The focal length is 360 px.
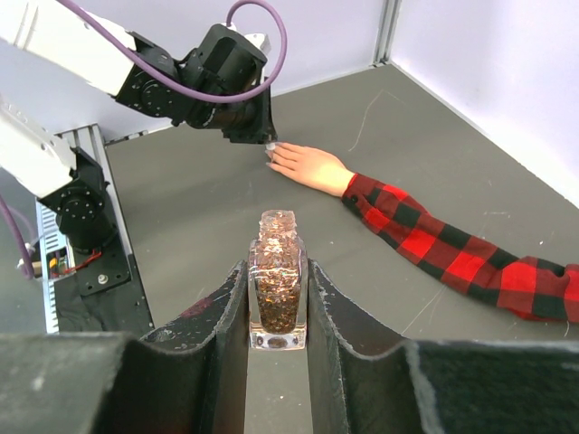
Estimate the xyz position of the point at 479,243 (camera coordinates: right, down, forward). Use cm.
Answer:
(27.0, 3.4, 49.9)

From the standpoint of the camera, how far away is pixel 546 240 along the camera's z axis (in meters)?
0.564

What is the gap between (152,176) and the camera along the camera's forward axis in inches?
25.68

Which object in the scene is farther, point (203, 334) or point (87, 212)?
point (87, 212)

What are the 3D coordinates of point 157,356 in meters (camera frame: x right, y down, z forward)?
(-0.014, 0.015, 0.039)

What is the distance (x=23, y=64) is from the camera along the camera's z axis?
2.006 feet

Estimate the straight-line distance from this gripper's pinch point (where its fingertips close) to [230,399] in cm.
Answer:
7.7

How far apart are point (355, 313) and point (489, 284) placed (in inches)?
18.12

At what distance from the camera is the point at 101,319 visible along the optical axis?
477 mm

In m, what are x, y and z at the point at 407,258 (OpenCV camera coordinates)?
(0.180, 0.058, 0.540)

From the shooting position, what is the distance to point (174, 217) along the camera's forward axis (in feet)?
1.945

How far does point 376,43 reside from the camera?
0.922m

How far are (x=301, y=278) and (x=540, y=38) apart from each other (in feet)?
2.363

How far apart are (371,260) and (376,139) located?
289 mm

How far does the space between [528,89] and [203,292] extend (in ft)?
2.212

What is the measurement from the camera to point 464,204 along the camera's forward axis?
1.999ft

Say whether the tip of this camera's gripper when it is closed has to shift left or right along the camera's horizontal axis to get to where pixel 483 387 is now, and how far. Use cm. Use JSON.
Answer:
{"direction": "right", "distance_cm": 2.1}

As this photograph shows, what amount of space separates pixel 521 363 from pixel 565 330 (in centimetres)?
57.6

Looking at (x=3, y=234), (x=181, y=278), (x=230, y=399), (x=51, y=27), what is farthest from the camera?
(x=3, y=234)

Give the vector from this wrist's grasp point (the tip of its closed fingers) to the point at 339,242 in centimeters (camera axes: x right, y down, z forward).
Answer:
(8.3, 1.6, 41.2)

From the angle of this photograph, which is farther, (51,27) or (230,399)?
(51,27)

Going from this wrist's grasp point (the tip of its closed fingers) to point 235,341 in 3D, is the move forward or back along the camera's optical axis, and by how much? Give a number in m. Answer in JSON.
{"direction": "back", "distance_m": 0.066}

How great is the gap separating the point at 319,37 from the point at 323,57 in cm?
5.3

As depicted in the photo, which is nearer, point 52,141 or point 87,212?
point 52,141

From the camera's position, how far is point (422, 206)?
60.6 cm

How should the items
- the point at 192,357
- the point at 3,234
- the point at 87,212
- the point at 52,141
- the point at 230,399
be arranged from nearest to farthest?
1. the point at 192,357
2. the point at 230,399
3. the point at 52,141
4. the point at 87,212
5. the point at 3,234

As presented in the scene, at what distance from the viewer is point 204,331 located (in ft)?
0.258
